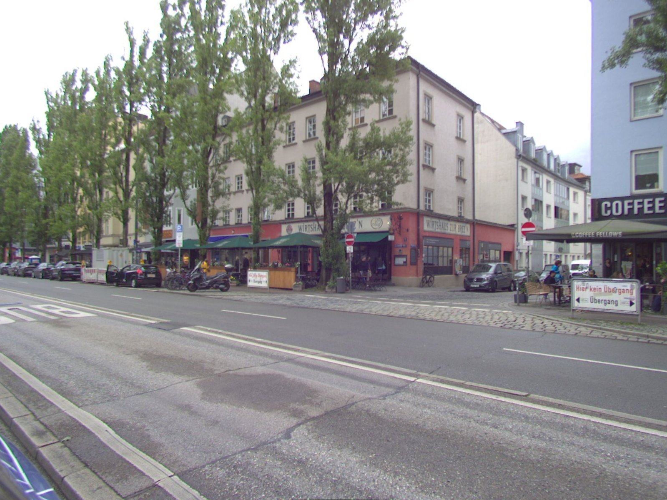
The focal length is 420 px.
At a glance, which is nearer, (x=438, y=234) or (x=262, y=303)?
(x=262, y=303)

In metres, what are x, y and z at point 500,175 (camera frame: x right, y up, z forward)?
(16.27, 7.06, 40.01)

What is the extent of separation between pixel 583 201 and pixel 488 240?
1238 inches

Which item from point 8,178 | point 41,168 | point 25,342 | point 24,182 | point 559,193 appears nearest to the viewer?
point 25,342

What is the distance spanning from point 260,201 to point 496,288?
50.4ft

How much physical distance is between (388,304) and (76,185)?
41.6 metres

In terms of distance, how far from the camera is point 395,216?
2613 cm

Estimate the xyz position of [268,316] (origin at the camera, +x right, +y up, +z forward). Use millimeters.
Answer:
(-1862, -1858, 12070)

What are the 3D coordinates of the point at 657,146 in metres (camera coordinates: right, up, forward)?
(13.59, 4.23, 17.17)

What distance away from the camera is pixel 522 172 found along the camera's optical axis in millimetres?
42024

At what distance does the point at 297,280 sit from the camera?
21936mm

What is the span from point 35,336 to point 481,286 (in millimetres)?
22675

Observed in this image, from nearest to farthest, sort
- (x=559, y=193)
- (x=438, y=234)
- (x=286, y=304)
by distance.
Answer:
(x=286, y=304) → (x=438, y=234) → (x=559, y=193)

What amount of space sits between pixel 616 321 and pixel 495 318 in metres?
2.83

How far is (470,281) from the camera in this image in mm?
25468

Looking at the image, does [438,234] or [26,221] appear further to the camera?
[26,221]

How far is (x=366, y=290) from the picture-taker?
23.3 m

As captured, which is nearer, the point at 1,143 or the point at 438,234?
the point at 438,234

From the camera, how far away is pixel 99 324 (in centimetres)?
889

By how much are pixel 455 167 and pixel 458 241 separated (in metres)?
5.26

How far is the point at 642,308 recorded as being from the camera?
31.4 feet

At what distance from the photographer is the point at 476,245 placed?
32.6 m

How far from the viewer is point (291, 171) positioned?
3313 centimetres
